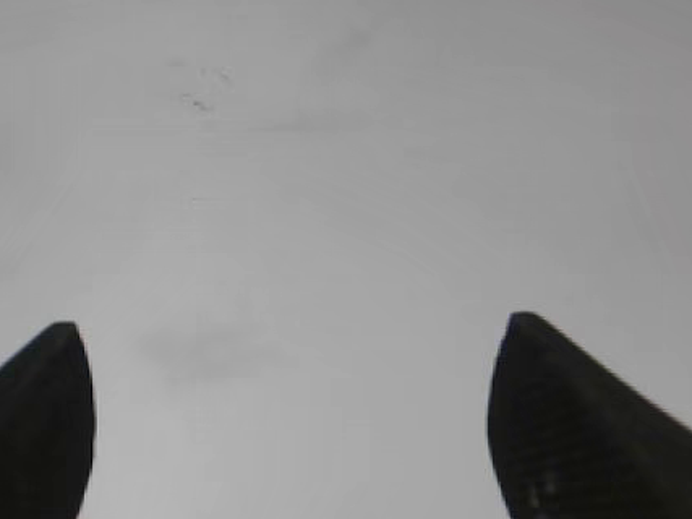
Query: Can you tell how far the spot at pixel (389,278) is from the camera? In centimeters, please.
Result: 38 centimeters
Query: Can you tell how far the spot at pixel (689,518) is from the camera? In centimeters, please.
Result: 7 centimeters
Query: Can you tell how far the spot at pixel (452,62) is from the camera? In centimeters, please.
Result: 48 centimeters
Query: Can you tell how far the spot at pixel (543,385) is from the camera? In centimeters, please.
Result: 10 centimeters
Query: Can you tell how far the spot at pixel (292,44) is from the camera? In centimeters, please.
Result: 49 centimeters
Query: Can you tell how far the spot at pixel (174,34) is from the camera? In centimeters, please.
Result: 49 centimeters
